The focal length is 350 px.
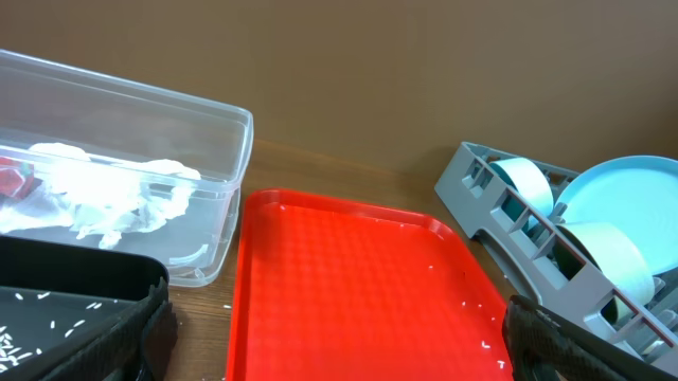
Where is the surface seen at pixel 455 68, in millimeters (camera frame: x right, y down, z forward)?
(194, -208, 573)

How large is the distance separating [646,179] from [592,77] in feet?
0.752

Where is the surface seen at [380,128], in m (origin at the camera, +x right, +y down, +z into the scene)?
(0.075, -0.114, 0.617)

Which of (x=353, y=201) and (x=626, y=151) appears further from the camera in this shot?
(x=626, y=151)

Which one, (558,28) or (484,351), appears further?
(558,28)

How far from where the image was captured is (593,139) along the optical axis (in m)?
0.680

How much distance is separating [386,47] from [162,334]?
1.775ft

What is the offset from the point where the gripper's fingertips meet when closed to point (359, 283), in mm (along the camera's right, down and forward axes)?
(23, 63, 270)

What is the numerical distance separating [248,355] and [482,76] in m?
0.556

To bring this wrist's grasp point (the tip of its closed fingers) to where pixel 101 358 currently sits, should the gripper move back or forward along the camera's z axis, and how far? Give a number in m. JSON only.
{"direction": "back", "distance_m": 0.028}

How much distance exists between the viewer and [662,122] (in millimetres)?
676

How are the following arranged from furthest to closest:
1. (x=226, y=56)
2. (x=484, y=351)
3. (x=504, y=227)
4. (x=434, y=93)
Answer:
(x=434, y=93), (x=226, y=56), (x=504, y=227), (x=484, y=351)

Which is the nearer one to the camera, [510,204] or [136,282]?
[136,282]

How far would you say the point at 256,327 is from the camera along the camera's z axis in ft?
0.932

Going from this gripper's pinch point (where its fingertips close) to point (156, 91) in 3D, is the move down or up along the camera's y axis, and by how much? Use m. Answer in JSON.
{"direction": "up", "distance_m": 0.146}

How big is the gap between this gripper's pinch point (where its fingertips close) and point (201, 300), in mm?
236

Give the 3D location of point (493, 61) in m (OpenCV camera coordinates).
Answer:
(0.259, -0.219, 0.574)

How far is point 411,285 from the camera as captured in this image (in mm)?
390

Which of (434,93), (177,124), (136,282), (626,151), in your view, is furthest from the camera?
(626,151)

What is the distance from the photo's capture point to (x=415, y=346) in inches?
12.46

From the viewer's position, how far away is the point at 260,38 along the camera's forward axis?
1.697 ft

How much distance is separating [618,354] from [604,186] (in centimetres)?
58.8

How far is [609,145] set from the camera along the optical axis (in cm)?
69.1

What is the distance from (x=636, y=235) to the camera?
46.7 cm

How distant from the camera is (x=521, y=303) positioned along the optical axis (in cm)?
8.7

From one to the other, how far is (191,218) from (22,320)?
12.5cm

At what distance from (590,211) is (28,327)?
673mm
